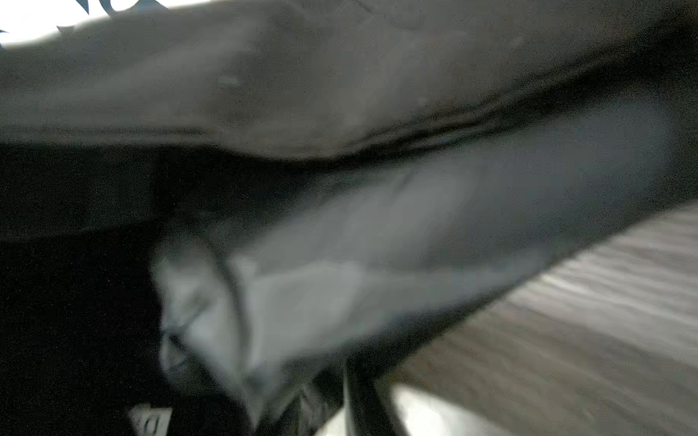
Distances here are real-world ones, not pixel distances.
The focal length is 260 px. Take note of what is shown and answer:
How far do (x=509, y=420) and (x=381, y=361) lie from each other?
3.5 cm

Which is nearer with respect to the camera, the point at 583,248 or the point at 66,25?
the point at 583,248

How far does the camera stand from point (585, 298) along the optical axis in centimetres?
6.6

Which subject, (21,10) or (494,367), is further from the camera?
(21,10)

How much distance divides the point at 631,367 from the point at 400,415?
0.187ft

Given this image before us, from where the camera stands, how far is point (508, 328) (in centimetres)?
7.3

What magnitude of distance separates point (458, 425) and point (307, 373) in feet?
0.15

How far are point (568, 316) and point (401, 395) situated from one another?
0.05 metres

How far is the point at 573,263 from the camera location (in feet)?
0.23

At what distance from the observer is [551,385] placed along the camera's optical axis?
65 mm

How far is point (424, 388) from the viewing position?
0.08 m

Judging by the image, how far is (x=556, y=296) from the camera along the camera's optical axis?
6.9 centimetres

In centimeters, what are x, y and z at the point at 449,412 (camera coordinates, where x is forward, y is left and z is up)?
(7.6, -2.8, -5.2)

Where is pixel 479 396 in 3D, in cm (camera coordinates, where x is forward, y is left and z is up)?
(7.3, -3.5, -4.5)

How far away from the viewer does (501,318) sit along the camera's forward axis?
74mm

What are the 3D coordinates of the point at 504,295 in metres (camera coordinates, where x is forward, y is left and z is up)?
(0.075, -0.042, -0.020)

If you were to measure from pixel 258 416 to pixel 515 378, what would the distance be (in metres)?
0.08

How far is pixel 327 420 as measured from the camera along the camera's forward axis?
9.6 cm

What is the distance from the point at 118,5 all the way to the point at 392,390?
0.67 m

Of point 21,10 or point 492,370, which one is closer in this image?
point 492,370

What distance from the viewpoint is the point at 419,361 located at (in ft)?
0.28
